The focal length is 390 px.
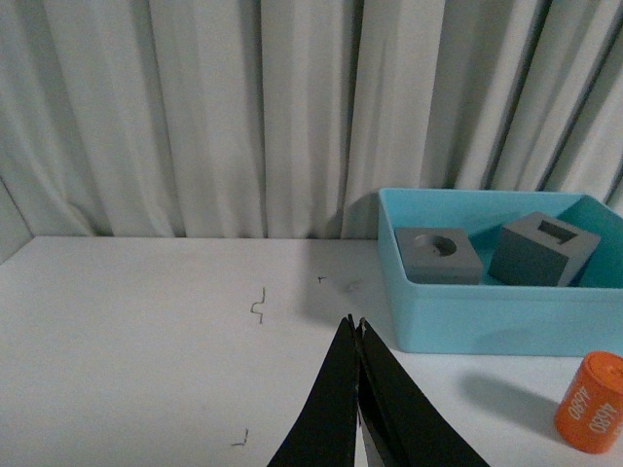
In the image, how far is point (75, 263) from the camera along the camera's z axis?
1.899ft

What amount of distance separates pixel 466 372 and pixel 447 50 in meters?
0.394

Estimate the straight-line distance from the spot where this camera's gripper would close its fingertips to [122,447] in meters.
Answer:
0.344

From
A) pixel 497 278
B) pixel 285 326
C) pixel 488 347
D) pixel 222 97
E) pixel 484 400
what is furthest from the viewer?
pixel 497 278

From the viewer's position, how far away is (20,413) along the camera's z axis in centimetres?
37.2

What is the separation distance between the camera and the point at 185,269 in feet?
1.863

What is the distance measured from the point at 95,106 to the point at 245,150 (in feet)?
0.663

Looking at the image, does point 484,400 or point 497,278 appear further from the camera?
point 497,278

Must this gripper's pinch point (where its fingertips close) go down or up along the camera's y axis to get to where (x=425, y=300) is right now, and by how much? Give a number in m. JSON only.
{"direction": "down", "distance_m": 0.040}

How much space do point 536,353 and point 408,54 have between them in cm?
38.0

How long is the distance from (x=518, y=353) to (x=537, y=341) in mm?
26

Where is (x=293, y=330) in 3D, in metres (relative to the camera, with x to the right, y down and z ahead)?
(-0.021, 0.110, 0.469)

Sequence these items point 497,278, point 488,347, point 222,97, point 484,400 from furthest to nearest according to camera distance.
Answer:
1. point 497,278
2. point 222,97
3. point 488,347
4. point 484,400

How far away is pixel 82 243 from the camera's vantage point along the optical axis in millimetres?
624

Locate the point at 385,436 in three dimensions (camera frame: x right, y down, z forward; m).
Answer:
(0.013, 0.035, 0.068)

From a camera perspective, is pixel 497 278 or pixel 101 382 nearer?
pixel 101 382

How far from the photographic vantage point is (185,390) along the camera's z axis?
39.6cm

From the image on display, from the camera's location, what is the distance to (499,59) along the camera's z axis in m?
0.489

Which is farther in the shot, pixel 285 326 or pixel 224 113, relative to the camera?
pixel 224 113

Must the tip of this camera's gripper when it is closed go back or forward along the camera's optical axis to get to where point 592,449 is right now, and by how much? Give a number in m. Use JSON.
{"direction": "forward", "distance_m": 0.237}

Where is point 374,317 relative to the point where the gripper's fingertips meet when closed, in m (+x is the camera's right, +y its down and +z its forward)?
(0.070, 0.078, 0.388)

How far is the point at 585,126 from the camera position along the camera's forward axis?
0.538m

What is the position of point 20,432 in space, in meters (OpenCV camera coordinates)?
(-0.268, 0.179, 0.356)

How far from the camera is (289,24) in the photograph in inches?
18.05

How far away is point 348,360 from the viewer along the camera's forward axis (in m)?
0.080

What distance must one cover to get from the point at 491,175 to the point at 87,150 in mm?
594

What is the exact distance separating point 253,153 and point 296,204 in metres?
0.103
